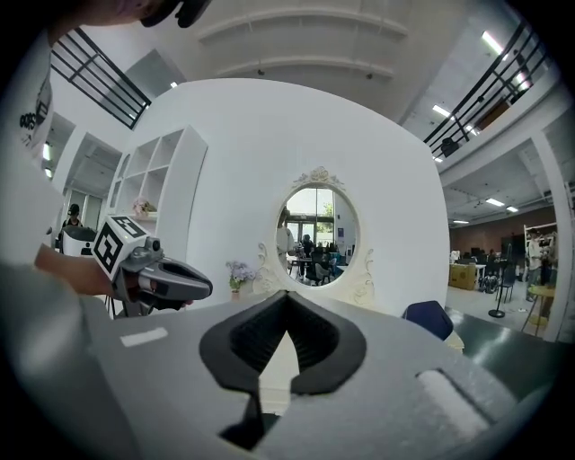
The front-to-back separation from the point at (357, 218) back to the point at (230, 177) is 13 cm.
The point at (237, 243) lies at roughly 75 cm from the camera.
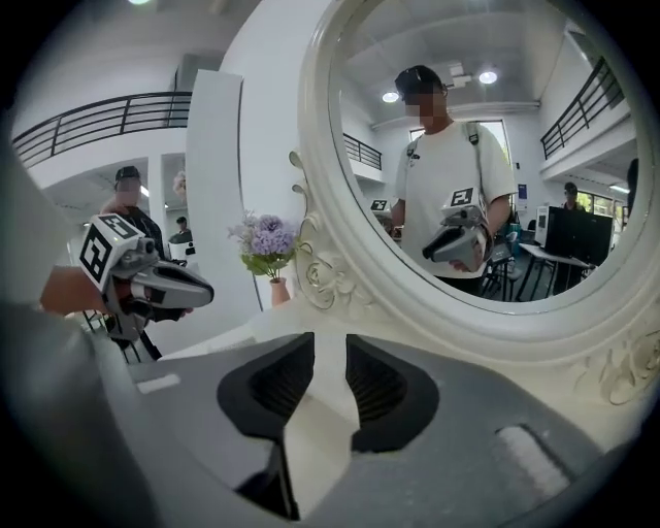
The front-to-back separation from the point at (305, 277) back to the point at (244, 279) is 42 cm.
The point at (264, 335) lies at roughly 26 cm from the camera.
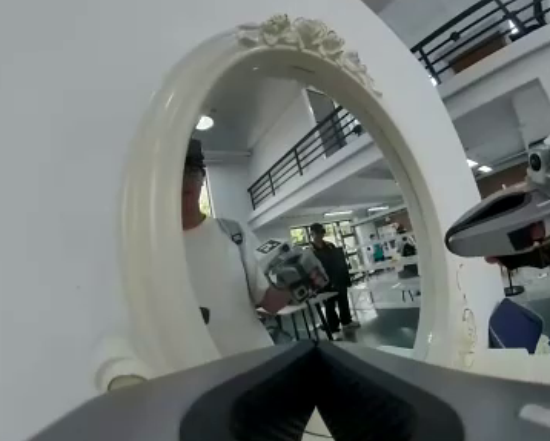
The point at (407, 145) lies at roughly 41 cm from the camera.
